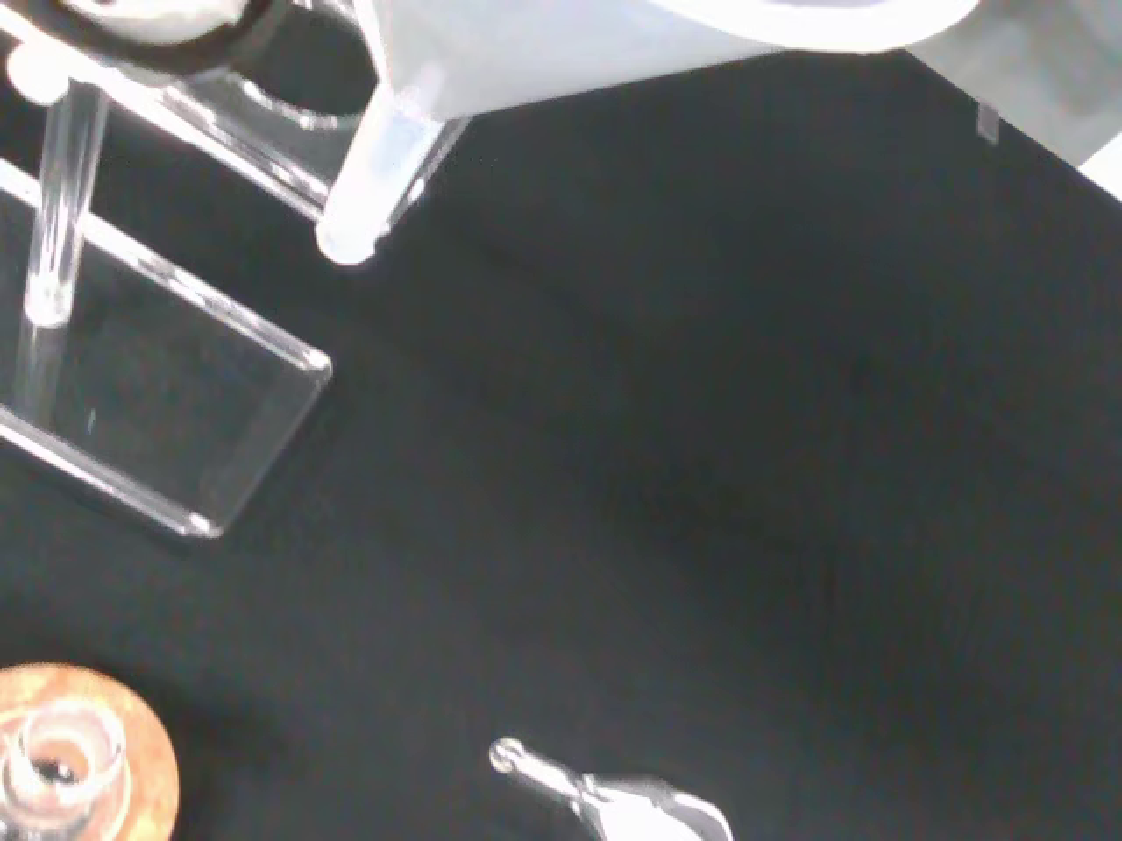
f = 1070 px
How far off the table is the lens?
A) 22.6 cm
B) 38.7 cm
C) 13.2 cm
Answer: B
